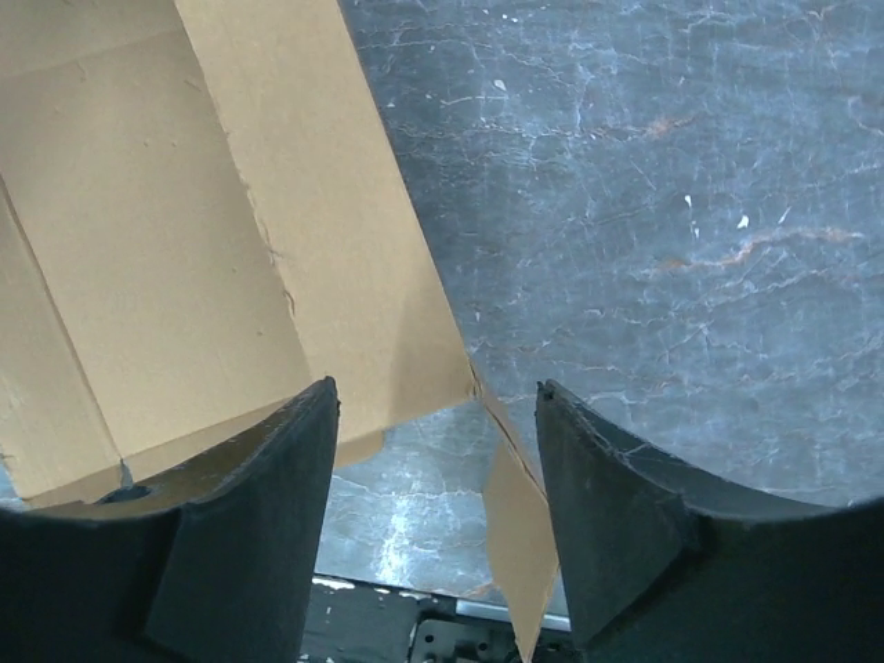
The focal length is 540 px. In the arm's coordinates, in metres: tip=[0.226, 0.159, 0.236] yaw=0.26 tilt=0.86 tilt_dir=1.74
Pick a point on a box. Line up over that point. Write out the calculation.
Box: pixel (213, 249)
Going straight down, the gripper lands at: (420, 371)
Offset right in the image ≈ -0.126 m
Offset up in the image ≈ 0.066 m
Image right, in the arm's axes = (cos(yaw), sin(yaw)) = (cos(0.26), sin(0.26)) = (0.966, 0.257)
Image up, in the arm's axes = (-sin(yaw), cos(yaw)) = (-0.257, 0.966)
Move = offset right * image right + offset up * image up = -0.126 * (0.966, 0.257) + 0.066 * (-0.257, 0.966) = (-0.139, 0.031) m
Goal = tip + move = (0.226, 0.159) + (-0.139, 0.031) = (0.087, 0.190) m
Distance to move = sqrt((-0.139)^2 + 0.031^2) = 0.142 m
Lined up already (within 0.02 m)? 0.142 >= 0.02, so no
